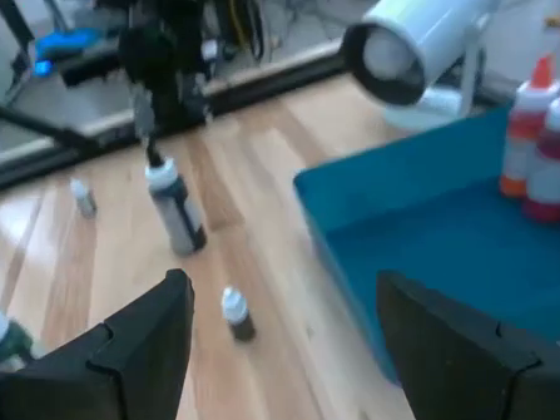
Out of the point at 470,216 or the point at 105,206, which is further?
the point at 105,206

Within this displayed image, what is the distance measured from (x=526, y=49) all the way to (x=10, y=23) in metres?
4.22

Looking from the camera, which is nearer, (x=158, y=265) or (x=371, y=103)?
(x=158, y=265)

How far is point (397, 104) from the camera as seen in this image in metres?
0.47

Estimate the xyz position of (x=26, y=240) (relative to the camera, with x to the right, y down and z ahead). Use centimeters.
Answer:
(-32.0, 3.8, 48.4)

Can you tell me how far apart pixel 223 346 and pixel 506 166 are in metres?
0.28

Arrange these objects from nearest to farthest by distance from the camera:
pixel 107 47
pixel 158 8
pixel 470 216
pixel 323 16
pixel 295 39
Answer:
pixel 470 216 → pixel 158 8 → pixel 107 47 → pixel 295 39 → pixel 323 16

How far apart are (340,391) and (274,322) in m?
0.07

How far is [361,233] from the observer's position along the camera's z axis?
1.245 ft

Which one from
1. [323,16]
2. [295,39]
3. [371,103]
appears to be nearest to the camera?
[371,103]

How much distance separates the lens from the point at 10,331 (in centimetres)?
25.2

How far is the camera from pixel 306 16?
14.734 feet

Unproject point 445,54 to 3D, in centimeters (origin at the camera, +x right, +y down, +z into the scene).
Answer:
(16.8, -15.9, 42.9)

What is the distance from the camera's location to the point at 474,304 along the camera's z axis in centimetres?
30.3

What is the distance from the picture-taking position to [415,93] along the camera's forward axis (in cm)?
44.7

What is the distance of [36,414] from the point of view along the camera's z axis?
0.04m

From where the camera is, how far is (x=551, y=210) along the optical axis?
1.101 feet

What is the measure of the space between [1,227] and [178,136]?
28.5 centimetres

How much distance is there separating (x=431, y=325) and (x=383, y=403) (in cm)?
20.4

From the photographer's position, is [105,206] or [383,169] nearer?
[383,169]

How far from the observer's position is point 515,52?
103.17 inches

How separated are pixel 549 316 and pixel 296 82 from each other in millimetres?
539

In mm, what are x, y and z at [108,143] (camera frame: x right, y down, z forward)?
(-274, -106, 624)
